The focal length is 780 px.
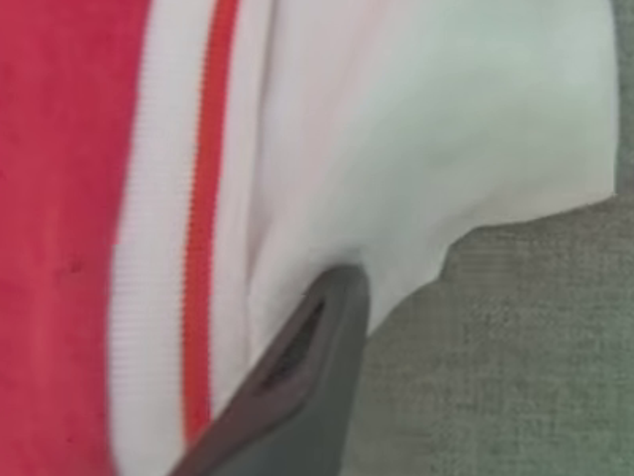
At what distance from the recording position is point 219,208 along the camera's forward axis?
122mm

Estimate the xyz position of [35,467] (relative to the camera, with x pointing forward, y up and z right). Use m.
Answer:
(0.136, -0.034, -0.041)

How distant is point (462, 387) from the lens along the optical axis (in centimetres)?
13.4

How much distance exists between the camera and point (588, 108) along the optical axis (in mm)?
108

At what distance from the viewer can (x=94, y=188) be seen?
129mm

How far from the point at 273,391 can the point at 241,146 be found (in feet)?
0.14

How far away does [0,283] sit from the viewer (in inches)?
5.25

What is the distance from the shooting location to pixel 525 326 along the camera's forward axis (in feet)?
0.43

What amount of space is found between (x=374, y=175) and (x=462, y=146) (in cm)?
1.3

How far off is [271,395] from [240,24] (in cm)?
5.8

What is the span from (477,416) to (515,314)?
1.8 cm

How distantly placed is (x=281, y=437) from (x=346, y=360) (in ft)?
0.06

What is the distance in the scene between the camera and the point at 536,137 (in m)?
0.11

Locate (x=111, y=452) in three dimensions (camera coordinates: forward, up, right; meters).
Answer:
(0.132, -0.032, -0.030)

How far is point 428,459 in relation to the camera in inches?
5.31

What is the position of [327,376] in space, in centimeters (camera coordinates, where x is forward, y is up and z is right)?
(9.3, -1.6, 0.1)

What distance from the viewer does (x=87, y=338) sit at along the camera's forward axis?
0.13 meters
